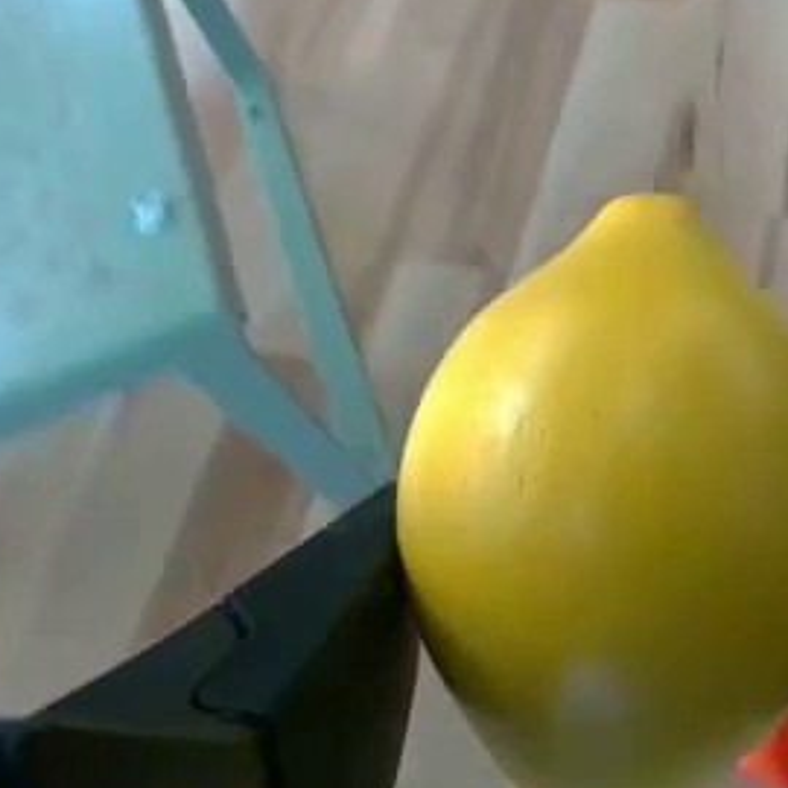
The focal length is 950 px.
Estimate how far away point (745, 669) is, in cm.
7.9
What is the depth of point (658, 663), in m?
0.077
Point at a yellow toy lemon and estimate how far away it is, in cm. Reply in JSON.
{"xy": [631, 518], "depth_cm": 7.6}
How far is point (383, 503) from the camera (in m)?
0.099
